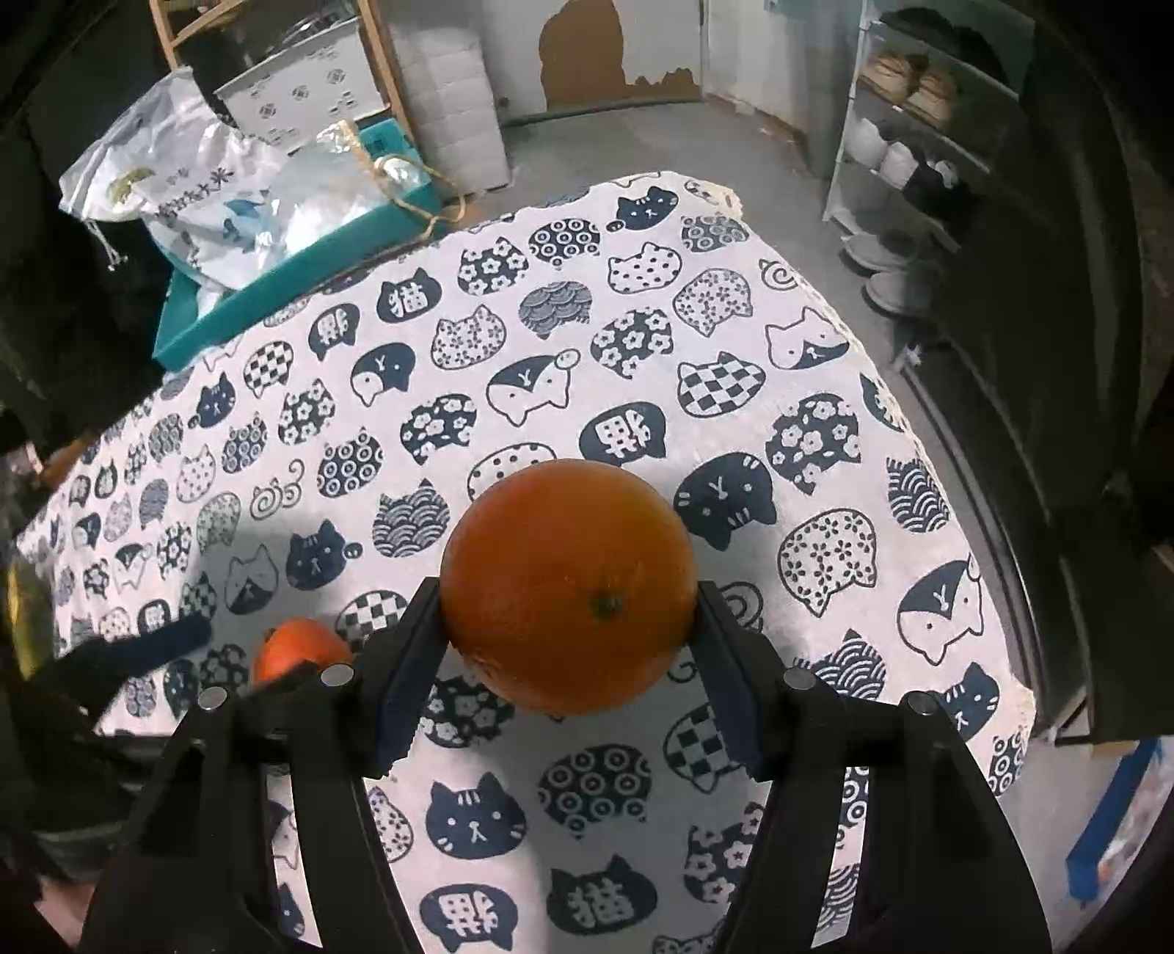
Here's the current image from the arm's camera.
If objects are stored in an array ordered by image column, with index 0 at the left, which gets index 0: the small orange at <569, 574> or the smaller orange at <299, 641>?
the smaller orange
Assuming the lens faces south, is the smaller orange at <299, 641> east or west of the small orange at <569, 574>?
east
